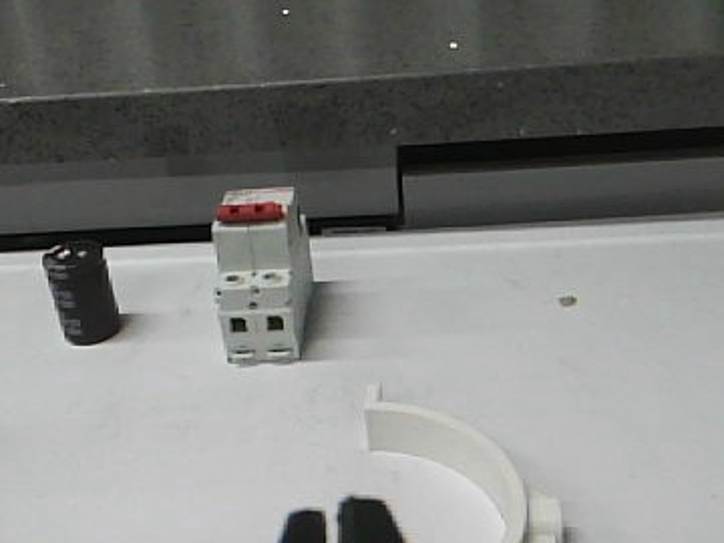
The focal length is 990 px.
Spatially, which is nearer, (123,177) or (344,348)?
(344,348)

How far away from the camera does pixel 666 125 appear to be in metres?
0.529

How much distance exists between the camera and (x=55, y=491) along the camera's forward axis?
1.308 feet

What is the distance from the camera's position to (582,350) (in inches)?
18.05

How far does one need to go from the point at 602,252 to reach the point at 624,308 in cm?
6.1

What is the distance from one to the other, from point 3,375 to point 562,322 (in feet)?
0.898

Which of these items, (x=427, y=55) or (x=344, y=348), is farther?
(x=427, y=55)

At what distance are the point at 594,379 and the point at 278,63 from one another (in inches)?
10.12

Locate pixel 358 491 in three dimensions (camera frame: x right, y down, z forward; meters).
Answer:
(-0.001, 0.086, 0.385)

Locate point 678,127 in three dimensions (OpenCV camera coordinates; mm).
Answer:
(166, -75, 530)

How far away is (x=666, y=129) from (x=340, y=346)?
0.740 ft

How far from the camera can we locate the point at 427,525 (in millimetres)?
365

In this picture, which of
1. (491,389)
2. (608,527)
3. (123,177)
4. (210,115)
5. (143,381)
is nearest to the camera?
(608,527)

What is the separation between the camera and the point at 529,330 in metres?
0.478

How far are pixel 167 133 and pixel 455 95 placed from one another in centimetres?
15.9

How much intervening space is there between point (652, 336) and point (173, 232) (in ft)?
0.945

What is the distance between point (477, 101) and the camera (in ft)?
1.737

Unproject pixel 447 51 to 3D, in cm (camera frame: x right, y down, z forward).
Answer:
(4.7, -12.2, 55.7)

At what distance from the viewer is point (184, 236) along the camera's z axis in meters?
0.599

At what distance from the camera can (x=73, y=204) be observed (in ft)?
1.944

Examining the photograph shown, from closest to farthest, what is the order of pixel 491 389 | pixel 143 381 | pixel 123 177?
pixel 491 389
pixel 143 381
pixel 123 177

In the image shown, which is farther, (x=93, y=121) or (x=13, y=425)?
(x=93, y=121)

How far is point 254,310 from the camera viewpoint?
45.8 cm
